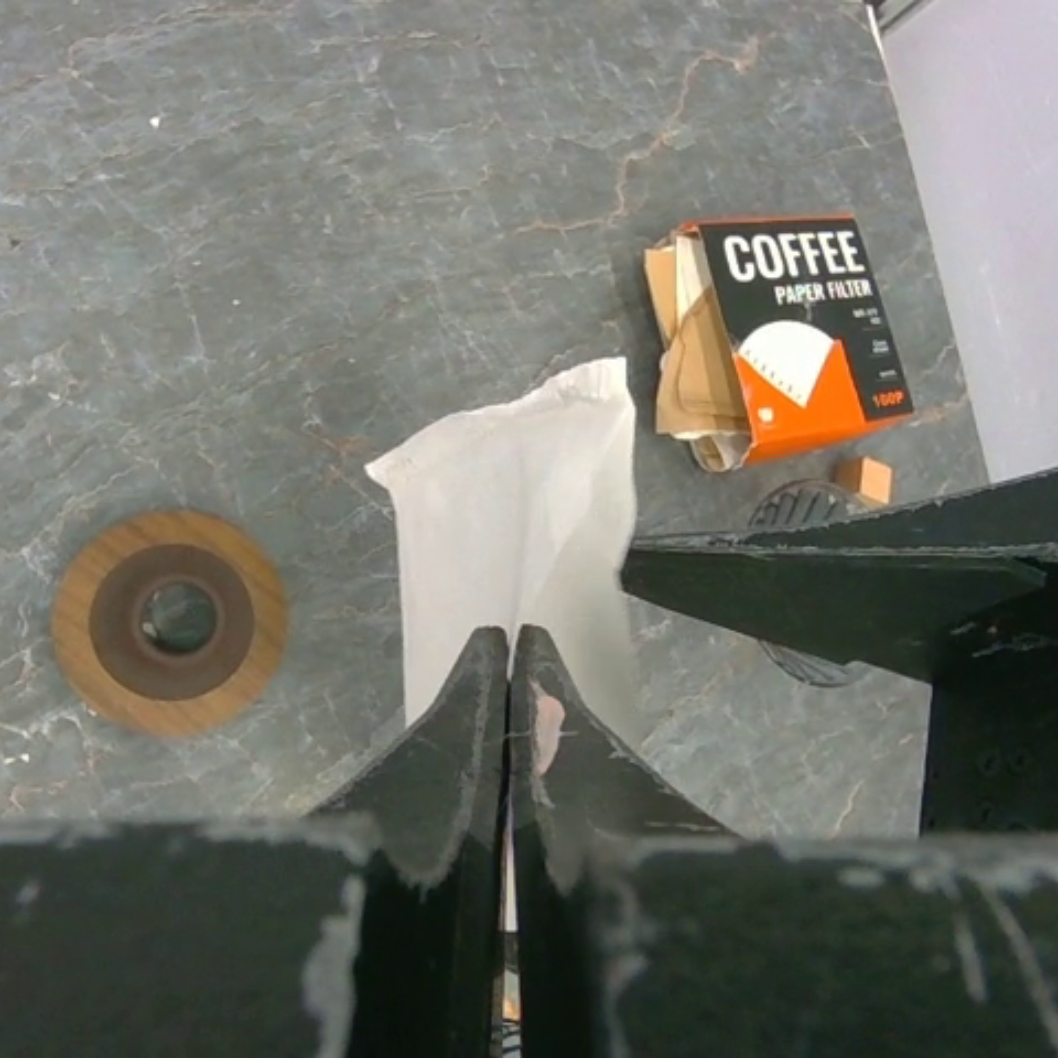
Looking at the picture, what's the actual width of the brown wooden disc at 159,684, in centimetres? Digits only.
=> 9.8
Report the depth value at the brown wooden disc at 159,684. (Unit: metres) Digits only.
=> 0.414
